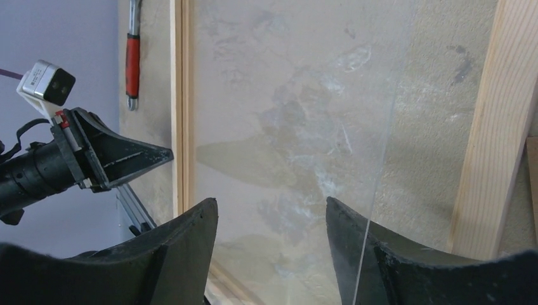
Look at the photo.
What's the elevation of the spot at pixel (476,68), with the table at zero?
It's 0.0cm up.
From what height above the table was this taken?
It's 16.0cm up.
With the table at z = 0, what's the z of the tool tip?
I'd estimate 6.5cm.
